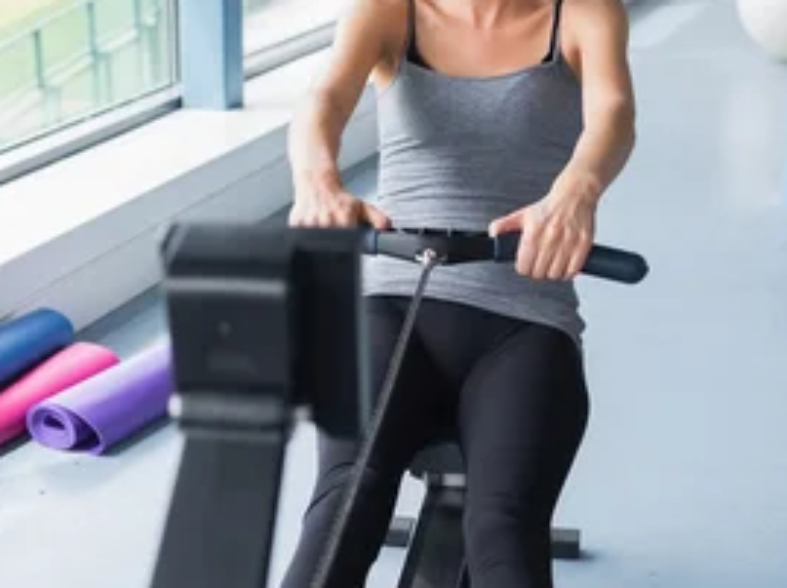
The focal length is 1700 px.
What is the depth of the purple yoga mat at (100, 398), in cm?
372.5
